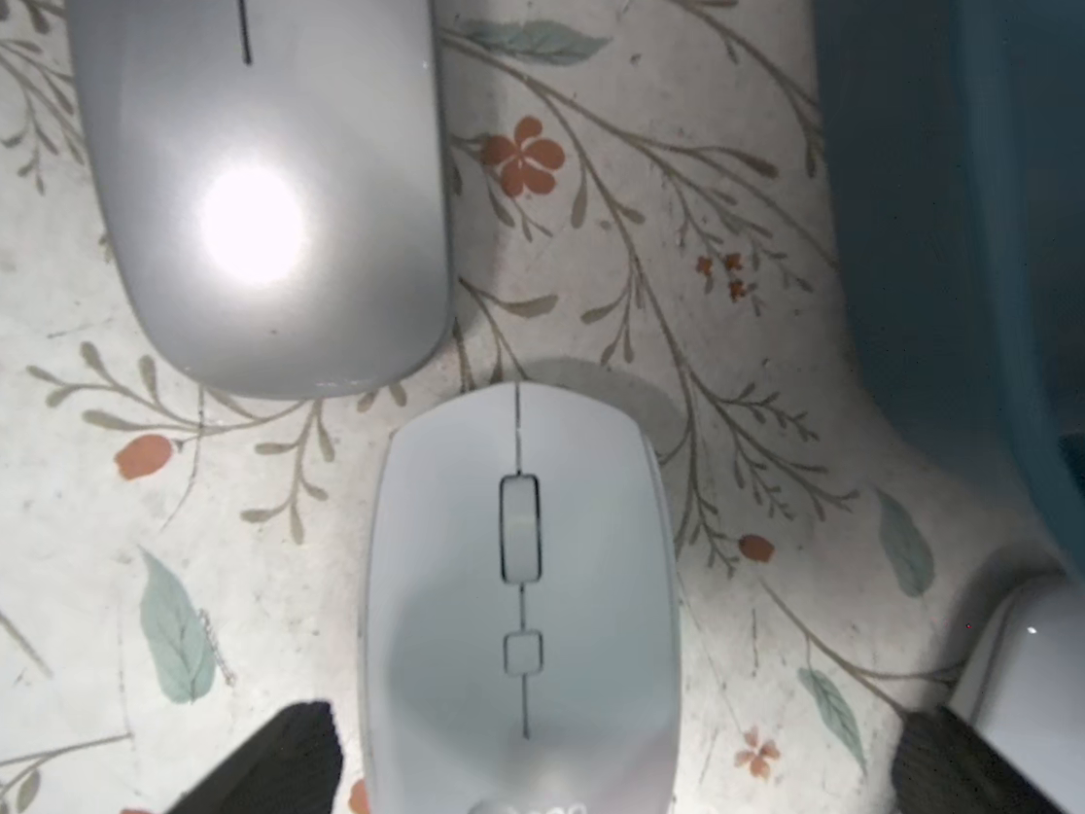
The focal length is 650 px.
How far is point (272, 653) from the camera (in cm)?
12.9
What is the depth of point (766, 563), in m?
0.143
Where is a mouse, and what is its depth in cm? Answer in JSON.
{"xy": [520, 616], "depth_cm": 10.7}
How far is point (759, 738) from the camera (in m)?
0.146
